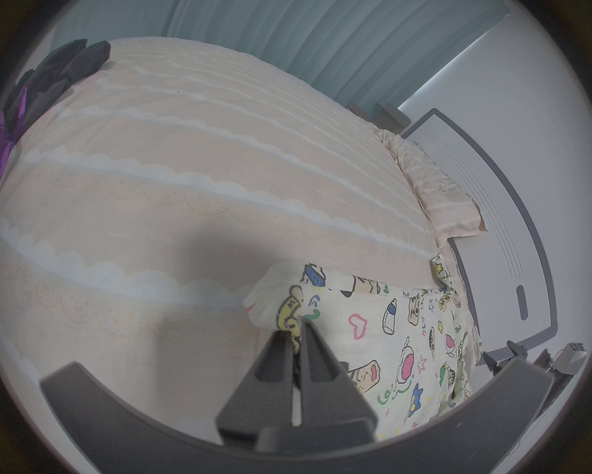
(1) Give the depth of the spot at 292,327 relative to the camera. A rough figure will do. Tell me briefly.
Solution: Roughly 0.08 m from the viewpoint.
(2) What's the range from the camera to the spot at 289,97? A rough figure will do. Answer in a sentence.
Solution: That's 0.32 m.
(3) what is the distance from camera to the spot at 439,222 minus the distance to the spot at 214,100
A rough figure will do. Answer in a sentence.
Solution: I'd say 0.28 m.
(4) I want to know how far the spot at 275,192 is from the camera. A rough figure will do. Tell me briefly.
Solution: 0.14 m.
